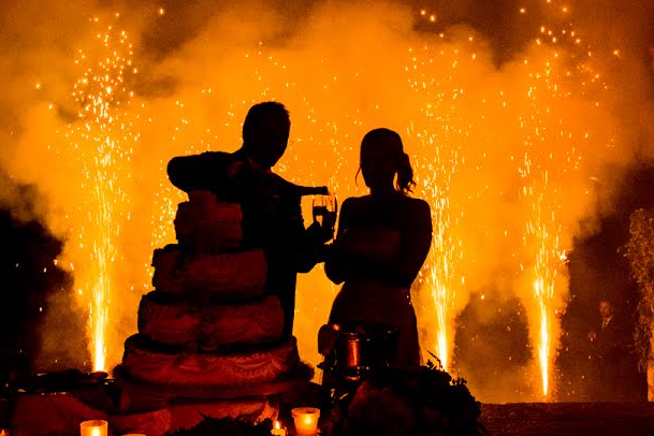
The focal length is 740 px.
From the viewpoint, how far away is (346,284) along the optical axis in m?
4.22

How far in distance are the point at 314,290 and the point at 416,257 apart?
21.3ft

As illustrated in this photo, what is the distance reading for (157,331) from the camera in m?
3.40

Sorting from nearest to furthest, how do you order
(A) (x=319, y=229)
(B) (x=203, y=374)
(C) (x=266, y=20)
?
(B) (x=203, y=374) < (A) (x=319, y=229) < (C) (x=266, y=20)

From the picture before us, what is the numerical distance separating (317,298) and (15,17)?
565 centimetres

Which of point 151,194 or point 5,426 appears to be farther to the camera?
point 151,194

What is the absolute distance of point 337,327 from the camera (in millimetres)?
3509

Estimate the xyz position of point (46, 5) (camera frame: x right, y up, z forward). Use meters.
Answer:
(-3.79, 2.87, 9.67)

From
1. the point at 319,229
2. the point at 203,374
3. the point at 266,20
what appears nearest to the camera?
the point at 203,374

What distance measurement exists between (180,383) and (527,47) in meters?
8.44

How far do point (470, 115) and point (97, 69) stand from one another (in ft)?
17.6

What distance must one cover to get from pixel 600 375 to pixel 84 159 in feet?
25.8

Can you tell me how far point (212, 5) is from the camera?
33.2ft

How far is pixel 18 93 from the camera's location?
9.99 m

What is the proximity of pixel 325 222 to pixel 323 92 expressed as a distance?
6520mm

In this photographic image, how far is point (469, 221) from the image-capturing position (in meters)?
10.7

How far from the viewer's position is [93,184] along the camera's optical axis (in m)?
10.6

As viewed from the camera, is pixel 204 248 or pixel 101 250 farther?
pixel 101 250

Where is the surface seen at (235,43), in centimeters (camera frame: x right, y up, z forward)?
(-127, 243, 1014)

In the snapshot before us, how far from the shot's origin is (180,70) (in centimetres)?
1041

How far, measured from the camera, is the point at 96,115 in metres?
10.5

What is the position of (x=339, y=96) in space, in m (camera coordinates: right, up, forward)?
(0.18, 1.73, 10.40)

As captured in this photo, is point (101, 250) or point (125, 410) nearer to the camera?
point (125, 410)
